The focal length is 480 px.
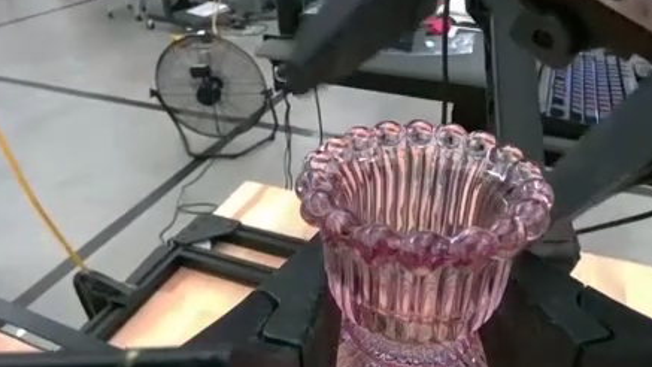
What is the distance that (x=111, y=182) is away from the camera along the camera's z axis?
2418 millimetres

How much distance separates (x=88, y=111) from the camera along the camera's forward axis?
3.12m

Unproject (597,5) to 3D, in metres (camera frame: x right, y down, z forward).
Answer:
(0.076, -0.050, 0.128)

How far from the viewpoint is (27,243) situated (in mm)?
2043

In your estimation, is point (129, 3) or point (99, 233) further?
point (129, 3)

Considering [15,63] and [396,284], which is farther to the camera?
[15,63]

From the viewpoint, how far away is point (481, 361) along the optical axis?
0.300 ft

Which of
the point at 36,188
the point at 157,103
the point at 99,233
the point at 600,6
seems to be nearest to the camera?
the point at 600,6

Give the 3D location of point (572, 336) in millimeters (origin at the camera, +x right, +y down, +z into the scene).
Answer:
(31, 19, 59)

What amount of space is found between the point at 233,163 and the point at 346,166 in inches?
96.87

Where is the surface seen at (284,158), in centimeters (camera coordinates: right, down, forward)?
(-21.0, -12.9, 249.9)

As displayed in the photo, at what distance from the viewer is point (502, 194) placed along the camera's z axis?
0.272ft

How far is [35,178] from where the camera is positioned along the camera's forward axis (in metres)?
2.48

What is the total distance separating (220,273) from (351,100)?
2.60 m

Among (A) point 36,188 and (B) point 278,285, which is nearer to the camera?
(B) point 278,285

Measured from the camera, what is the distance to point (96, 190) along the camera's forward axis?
7.748ft

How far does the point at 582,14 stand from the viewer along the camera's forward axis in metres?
0.14

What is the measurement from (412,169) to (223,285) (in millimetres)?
501

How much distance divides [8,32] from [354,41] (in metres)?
5.50

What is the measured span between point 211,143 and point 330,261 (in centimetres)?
267.9

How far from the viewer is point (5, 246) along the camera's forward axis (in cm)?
203.5

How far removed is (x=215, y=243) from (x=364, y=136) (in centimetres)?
54.0

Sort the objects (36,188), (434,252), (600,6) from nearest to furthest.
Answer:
(434,252)
(600,6)
(36,188)
